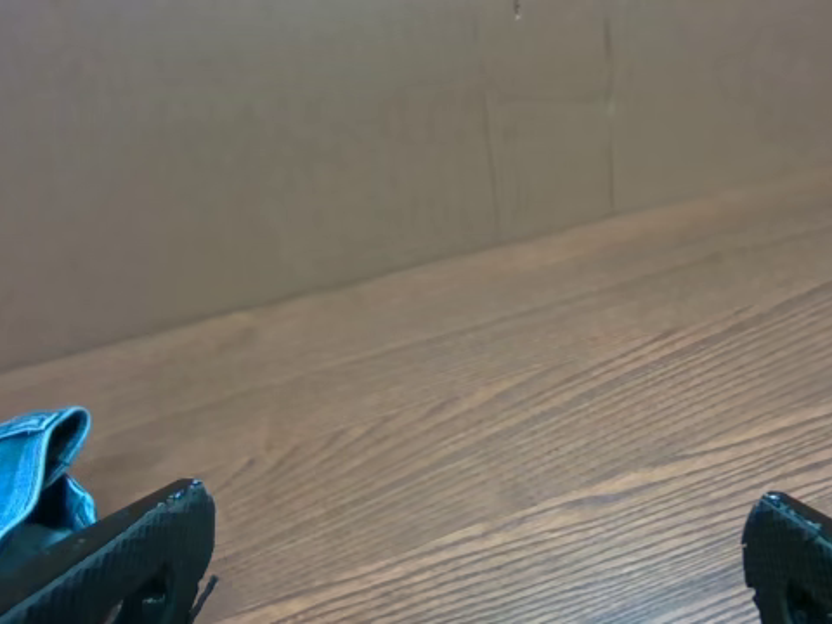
> From the fingertips, how far forward (along the gripper axis) is the bright blue cloth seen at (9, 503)?
Along the gripper's pointing direction, the bright blue cloth lies ahead of the fingertips by 0.12 m.
> Do I correct left or right to get aligned with the bright blue cloth?
From the hand's current position, the bright blue cloth is to the left.
